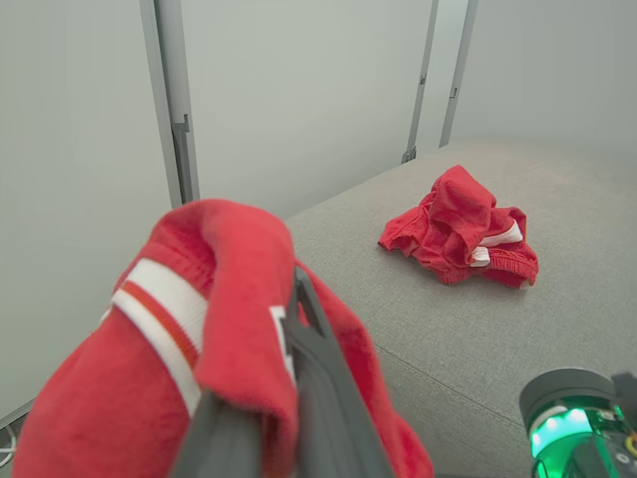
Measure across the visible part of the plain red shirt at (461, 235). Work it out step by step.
Physical size ~ 16.4 cm
Edge pixels: (419, 204), (526, 284)
Size in the image = sqrt((526 - 419)**2 + (284 - 204)**2) = 134 px
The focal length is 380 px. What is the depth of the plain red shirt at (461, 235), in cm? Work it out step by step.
Distance from the camera = focal length * physical size / size in the image = 380 * 16.4 / 134 = 46.5 cm
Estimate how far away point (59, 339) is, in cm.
67.4
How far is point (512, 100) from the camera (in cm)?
127.9
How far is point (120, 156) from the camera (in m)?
0.653
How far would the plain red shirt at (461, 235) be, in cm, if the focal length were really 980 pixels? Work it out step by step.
Distance from the camera = focal length * physical size / size in the image = 980 * 16.4 / 134 = 119.9 cm
